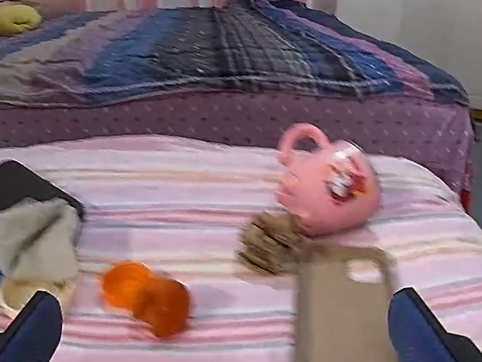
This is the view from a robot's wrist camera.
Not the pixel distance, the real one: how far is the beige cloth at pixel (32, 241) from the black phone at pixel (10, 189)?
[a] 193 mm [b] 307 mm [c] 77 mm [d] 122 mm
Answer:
[d]
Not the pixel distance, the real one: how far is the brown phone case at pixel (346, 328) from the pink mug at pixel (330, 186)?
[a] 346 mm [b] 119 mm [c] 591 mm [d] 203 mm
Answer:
[b]
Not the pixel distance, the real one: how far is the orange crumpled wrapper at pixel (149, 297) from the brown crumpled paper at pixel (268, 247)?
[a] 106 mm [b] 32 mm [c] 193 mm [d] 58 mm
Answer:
[a]
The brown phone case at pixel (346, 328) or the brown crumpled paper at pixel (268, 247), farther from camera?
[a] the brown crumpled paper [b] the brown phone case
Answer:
[a]
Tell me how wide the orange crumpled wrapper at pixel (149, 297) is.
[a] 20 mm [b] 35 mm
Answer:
[b]
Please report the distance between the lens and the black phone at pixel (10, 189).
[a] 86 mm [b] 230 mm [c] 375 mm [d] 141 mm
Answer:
[c]
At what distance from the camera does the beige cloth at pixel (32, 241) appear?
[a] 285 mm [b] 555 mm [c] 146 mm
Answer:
[a]
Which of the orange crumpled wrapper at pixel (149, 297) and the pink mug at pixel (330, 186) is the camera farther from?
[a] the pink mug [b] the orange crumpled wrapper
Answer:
[a]
